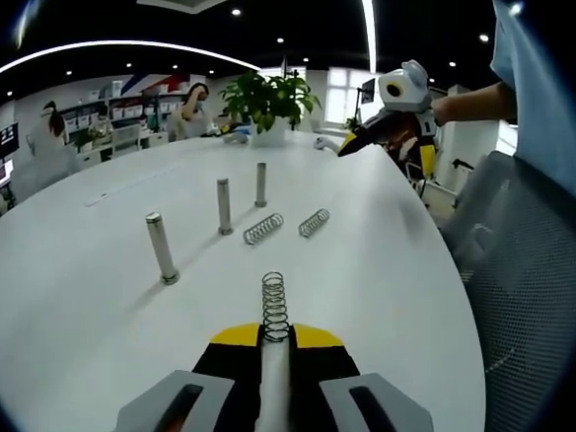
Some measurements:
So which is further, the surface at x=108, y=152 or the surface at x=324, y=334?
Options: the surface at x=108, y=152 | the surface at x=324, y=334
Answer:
the surface at x=108, y=152
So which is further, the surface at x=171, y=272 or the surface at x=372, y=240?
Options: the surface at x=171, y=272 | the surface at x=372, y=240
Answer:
the surface at x=372, y=240
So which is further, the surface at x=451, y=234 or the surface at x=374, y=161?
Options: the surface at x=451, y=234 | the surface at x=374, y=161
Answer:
the surface at x=374, y=161
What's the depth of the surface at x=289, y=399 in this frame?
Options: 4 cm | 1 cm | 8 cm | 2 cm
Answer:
8 cm
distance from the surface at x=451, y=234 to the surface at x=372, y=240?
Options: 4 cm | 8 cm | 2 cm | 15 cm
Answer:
15 cm
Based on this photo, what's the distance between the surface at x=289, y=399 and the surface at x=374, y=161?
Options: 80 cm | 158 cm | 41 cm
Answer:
80 cm
